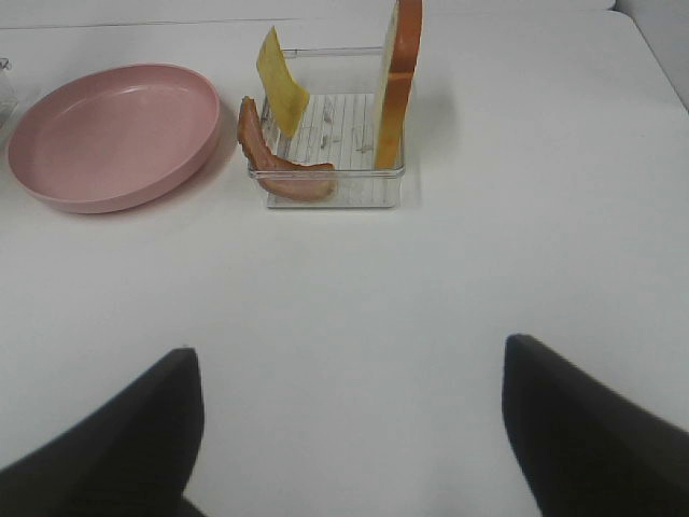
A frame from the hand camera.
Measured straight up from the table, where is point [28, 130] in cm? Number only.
1.9

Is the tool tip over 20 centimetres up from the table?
Yes.

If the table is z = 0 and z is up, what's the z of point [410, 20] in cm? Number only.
13.3

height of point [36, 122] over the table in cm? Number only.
1.8

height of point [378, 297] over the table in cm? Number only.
0.0

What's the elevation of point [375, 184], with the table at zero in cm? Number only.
2.8

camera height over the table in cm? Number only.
34.9

